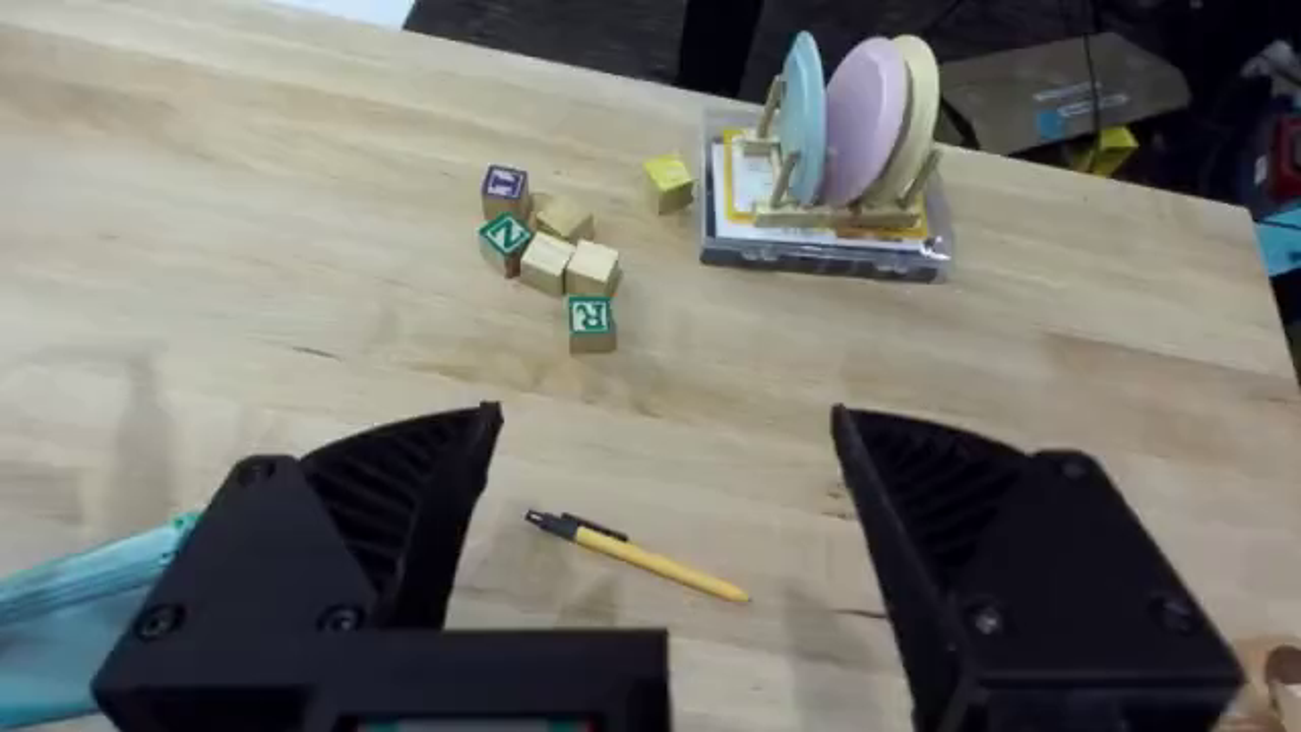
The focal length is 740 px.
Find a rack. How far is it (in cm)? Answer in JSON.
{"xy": [834, 216], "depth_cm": 55.4}
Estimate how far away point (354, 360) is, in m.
0.505
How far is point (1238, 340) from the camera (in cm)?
61.0
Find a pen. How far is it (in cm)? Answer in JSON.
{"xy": [639, 558], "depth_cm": 46.0}
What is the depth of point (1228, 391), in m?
0.584
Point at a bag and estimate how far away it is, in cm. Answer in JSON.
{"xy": [92, 576], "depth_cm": 34.4}
